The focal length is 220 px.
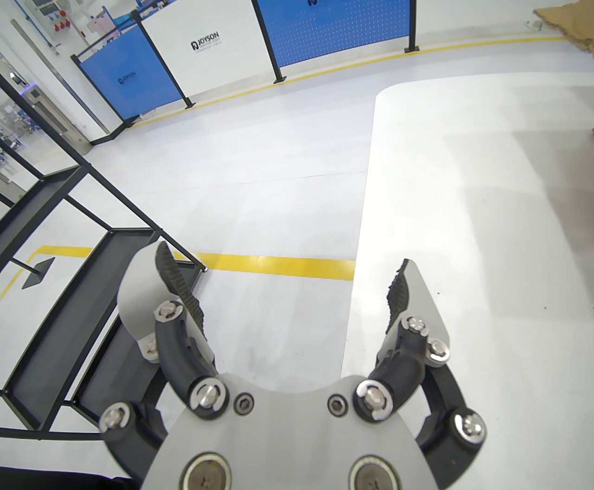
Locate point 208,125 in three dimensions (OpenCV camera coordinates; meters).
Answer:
(-0.831, -1.307, 2.296)

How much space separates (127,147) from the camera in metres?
2.725

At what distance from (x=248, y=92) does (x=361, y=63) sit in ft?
4.169

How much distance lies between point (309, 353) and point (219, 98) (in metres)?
3.130

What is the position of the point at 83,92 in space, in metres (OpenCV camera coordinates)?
(-2.910, -2.250, 2.895)

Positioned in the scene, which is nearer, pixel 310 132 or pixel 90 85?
pixel 310 132

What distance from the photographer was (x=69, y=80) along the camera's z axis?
2.738 m

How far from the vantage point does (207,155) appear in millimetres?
1905

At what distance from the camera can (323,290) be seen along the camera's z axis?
93.6cm

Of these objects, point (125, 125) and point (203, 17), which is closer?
point (203, 17)

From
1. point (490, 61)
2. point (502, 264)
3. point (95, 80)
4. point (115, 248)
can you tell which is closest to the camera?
point (502, 264)

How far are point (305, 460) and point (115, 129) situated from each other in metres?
4.618

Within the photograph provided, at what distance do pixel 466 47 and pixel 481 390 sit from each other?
2.880 meters

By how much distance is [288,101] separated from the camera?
6.783 ft

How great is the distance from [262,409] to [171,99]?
386.3cm

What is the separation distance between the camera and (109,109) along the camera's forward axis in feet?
10.426

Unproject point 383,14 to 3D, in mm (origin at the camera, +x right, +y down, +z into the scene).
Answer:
(868, -2133, 1841)

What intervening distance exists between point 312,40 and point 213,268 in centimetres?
248.6

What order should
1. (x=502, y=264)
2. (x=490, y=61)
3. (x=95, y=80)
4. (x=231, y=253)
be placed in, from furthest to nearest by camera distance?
(x=95, y=80)
(x=490, y=61)
(x=231, y=253)
(x=502, y=264)

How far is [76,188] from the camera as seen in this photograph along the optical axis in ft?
7.954

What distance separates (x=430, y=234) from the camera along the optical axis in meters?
0.256

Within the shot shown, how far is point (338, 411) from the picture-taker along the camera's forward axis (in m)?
0.064

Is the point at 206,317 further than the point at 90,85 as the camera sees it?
No
